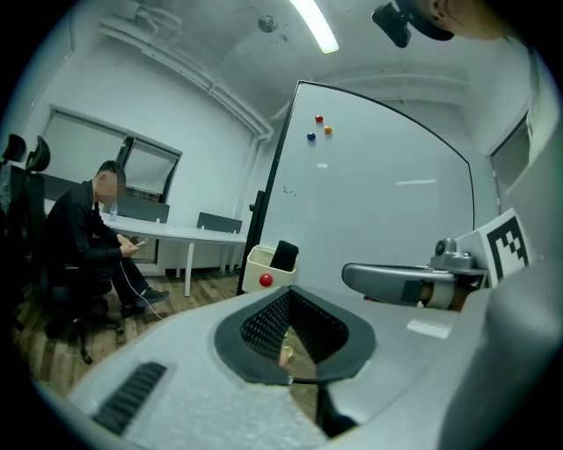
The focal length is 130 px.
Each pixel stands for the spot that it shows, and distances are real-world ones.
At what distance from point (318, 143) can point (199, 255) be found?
7.487 feet

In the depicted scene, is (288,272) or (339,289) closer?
(288,272)

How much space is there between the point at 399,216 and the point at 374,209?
0.359 ft

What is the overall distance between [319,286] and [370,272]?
0.335 m

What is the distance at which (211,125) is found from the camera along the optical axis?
1.645 m

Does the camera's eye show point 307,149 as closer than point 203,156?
Yes

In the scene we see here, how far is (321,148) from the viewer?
0.404 metres

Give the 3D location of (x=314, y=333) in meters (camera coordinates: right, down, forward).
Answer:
(0.020, 0.072, 0.072)

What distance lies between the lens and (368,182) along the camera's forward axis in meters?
0.387

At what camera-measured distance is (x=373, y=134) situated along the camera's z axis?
39.3 cm

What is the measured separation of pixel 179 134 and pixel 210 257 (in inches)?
77.56

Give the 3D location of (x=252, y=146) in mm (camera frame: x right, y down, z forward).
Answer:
(-631, -1533, 2360)

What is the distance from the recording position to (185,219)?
66.97 inches

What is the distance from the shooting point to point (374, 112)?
1.303ft

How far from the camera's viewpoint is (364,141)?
394mm

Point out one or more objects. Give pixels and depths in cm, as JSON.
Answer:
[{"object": "box", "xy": [258, 266], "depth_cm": 29.8}]

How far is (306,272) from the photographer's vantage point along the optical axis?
1.279ft

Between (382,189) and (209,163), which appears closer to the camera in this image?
(382,189)
